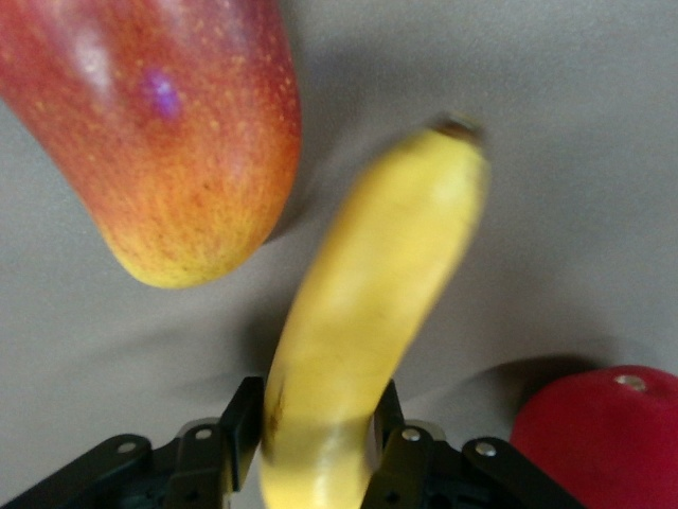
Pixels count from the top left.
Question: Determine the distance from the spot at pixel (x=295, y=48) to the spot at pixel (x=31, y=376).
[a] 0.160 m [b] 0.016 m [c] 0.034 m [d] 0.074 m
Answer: [a] 0.160 m

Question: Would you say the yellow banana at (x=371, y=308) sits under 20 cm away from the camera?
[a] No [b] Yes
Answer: [b] Yes

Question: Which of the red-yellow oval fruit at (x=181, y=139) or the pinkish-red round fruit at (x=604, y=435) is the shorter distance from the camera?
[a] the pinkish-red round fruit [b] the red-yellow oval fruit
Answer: [b] the red-yellow oval fruit

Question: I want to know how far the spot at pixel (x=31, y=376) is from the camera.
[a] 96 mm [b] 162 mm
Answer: [b] 162 mm

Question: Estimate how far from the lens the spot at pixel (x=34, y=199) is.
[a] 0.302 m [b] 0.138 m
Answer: [b] 0.138 m

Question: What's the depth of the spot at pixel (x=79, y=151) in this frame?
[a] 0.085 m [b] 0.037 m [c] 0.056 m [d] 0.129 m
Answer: [a] 0.085 m

